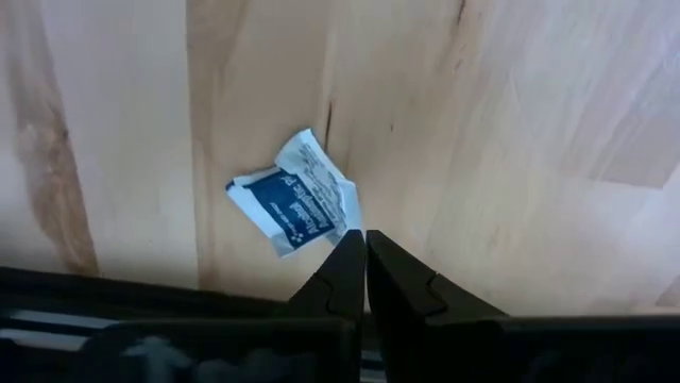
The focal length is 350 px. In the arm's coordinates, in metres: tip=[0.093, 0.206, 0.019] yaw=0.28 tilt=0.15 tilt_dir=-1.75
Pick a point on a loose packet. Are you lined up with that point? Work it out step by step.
Loose packet: at (342, 211)
Spot straight below the gripper: (371, 203)
Offset right in the image: about -0.010 m
Offset up in the image: about 0.000 m
Image right, in the arm's axes = (cos(yaw), sin(yaw)) = (cos(0.28), sin(0.28)) = (0.961, 0.276)
Image up, in the arm's axes = (-sin(yaw), cos(yaw)) = (-0.276, 0.961)
Move = offset right * image right + offset up * image up = -0.010 * (0.961, 0.276) + 0.000 * (-0.276, 0.961) = (-0.010, -0.003) m
Goal = tip + move = (0.093, 0.206) + (-0.010, -0.003) = (0.083, 0.203) m
Distance to move = sqrt((-0.010)^2 + (-0.003)^2) = 0.010 m
Lined up (within 0.02 m)? 0.010 < 0.02, so yes
